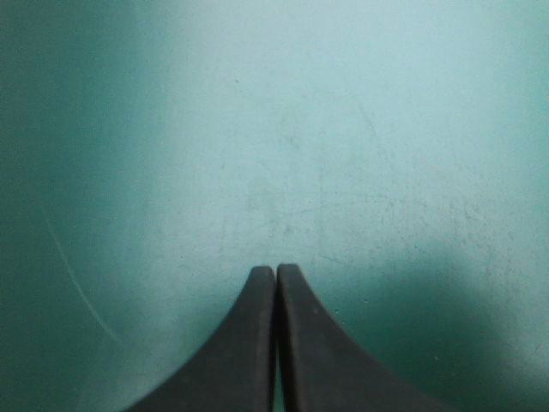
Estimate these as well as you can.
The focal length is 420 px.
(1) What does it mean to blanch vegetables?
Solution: Boil them briefly, then cool them in ice water
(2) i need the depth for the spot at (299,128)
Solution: It's 38 centimeters away.
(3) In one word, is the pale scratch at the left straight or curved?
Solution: Curved
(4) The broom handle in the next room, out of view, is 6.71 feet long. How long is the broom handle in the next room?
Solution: 6.71 feet
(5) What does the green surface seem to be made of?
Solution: It seems to be made of smooth painted metal or plastic.
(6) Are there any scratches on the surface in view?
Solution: Yes, there are some scratches on it.
